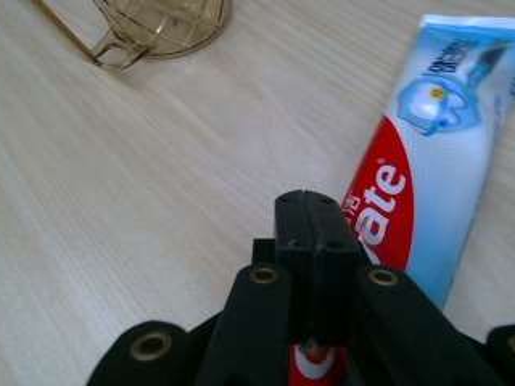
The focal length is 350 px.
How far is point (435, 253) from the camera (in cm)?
11.6
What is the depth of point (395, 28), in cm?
18.7
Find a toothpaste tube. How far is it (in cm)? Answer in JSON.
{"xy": [443, 145], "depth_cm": 12.3}
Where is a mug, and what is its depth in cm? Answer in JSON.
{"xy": [161, 20], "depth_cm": 17.7}
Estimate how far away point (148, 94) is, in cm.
18.6
